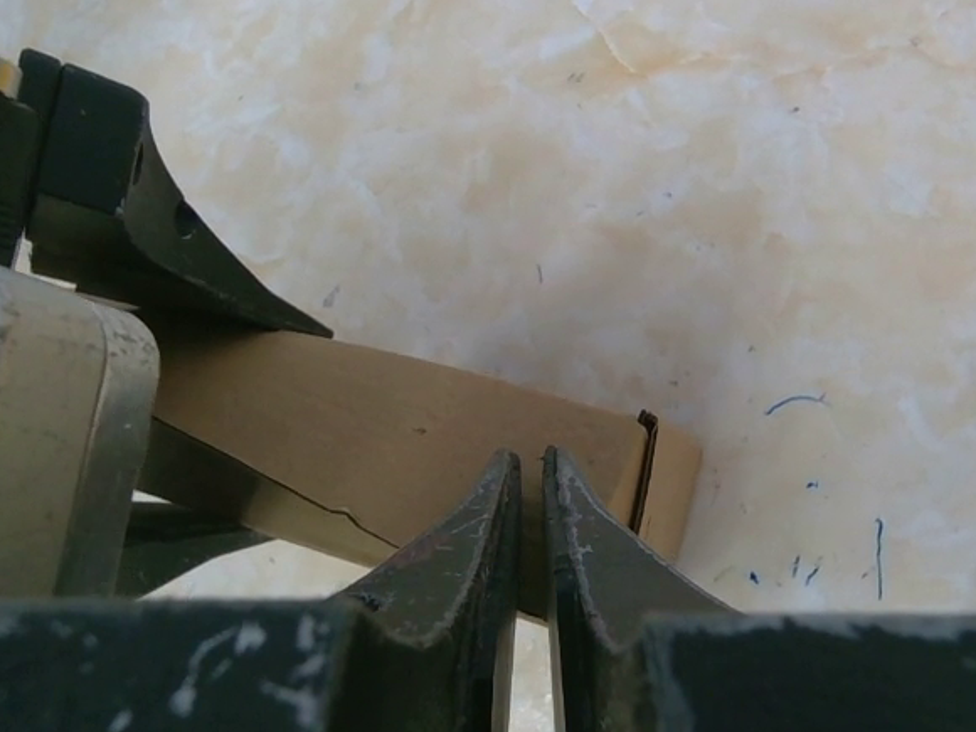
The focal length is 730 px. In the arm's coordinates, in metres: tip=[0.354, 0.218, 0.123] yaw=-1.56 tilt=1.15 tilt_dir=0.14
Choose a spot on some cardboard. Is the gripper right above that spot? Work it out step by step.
Cardboard: pixel (371, 428)
Where the gripper would land: (626, 505)
Error right in the picture ≈ -0.043 m
Error up in the picture ≈ 0.010 m
Picture right, in the arm's axes = (cos(yaw), sin(yaw)) = (cos(-1.56), sin(-1.56)) = (0.011, -1.000)
Picture up, in the arm's axes = (-sin(yaw), cos(yaw)) = (1.000, 0.011)
Move = error right × picture right + error up × picture up = -0.043 × (0.011, -1.000) + 0.010 × (1.000, 0.011) = (0.010, 0.043) m
New position = tip + move = (0.354, 0.218) + (0.010, 0.043) = (0.364, 0.261) m
Length of the move = √(0.010² + 0.043²) = 0.044 m
Lined up (within 0.02 m)? 0.044 ≥ 0.02, so no
